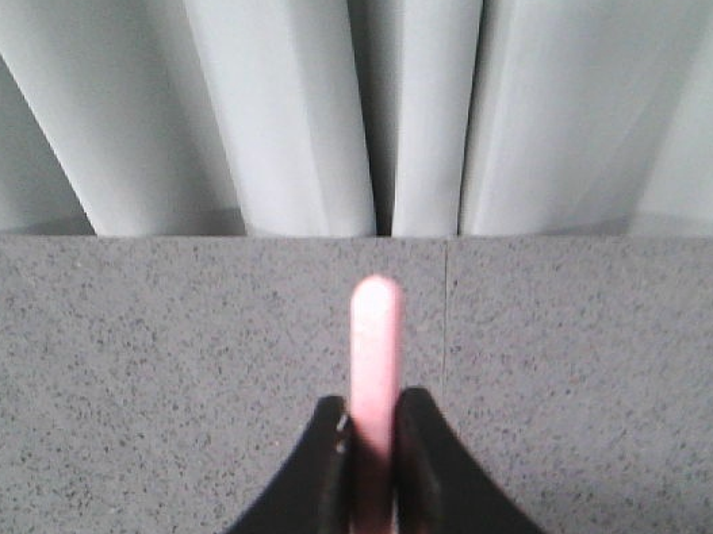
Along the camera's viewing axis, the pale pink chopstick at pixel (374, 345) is 4.0 inches out.
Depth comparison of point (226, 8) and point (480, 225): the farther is point (480, 225).
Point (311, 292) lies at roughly 15.4 inches from the camera.
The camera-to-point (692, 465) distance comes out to 12.0 inches.
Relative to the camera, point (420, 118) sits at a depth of 13.7 inches.
